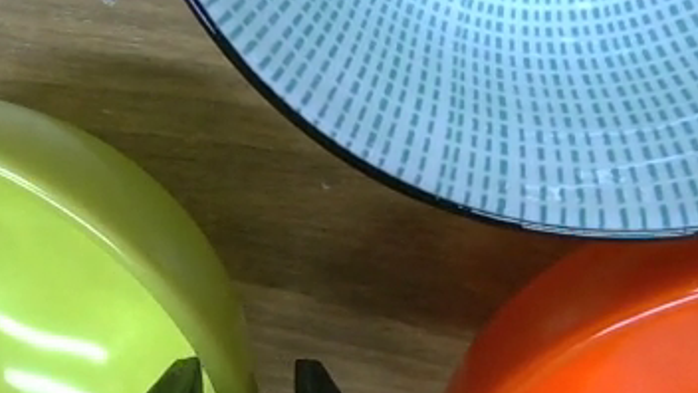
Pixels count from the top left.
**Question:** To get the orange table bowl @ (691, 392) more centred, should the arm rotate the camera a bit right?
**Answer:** Yes

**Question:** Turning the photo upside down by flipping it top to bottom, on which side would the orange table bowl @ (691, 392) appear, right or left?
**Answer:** Right

